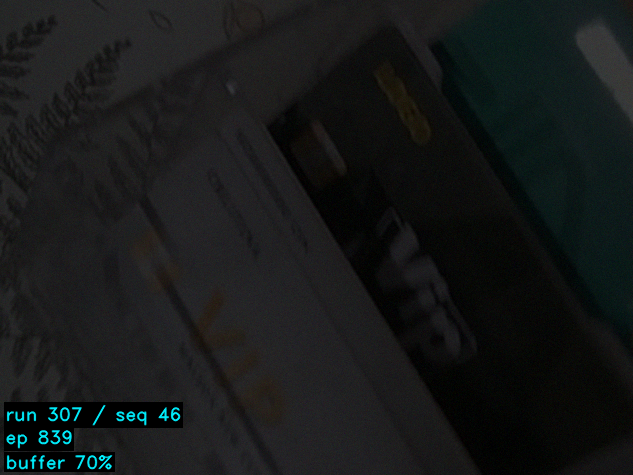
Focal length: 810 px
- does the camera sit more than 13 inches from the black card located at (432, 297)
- No
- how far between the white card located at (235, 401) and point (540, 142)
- 3.0 inches
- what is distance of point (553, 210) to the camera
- 6.0 inches
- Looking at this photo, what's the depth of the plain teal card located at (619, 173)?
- 5.7 inches
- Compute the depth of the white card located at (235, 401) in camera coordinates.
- 6.0 inches
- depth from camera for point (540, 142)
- 6.0 inches
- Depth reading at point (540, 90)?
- 6.0 inches
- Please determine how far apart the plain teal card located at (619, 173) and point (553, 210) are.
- 0.6 inches
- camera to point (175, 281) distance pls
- 6.2 inches
